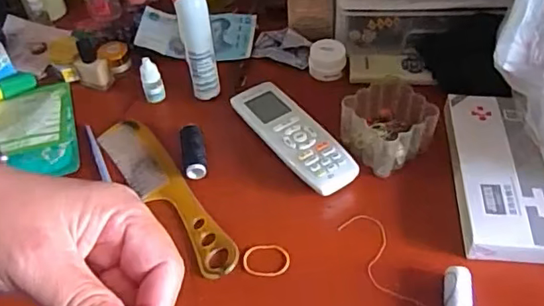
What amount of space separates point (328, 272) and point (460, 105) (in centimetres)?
22.4

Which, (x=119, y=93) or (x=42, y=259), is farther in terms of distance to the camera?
(x=119, y=93)

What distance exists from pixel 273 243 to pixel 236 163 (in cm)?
10.2

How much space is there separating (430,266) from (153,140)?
0.966ft

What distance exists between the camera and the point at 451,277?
0.402m

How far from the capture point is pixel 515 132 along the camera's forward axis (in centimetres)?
50.2

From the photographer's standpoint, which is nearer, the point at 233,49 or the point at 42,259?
the point at 42,259

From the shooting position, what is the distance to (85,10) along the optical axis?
2.210 ft

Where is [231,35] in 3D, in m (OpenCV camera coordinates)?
(-0.048, -0.141, 0.625)

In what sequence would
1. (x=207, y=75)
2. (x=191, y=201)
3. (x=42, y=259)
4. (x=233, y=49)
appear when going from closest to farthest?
1. (x=42, y=259)
2. (x=191, y=201)
3. (x=207, y=75)
4. (x=233, y=49)

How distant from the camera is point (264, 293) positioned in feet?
1.383

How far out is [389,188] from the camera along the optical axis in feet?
1.586

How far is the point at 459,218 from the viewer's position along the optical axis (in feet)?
1.490

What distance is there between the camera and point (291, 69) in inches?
23.51

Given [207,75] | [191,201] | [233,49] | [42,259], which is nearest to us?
[42,259]

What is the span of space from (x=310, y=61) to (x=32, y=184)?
39.9 cm

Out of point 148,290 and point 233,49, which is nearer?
point 148,290

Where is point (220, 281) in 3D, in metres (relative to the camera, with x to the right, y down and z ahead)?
(-0.042, 0.104, 0.430)

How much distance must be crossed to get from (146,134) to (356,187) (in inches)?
8.78

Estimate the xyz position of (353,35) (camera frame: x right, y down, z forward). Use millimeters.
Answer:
(93, -134, 586)

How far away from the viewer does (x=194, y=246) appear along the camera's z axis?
45.1cm

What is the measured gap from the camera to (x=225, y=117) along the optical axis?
55.5 centimetres
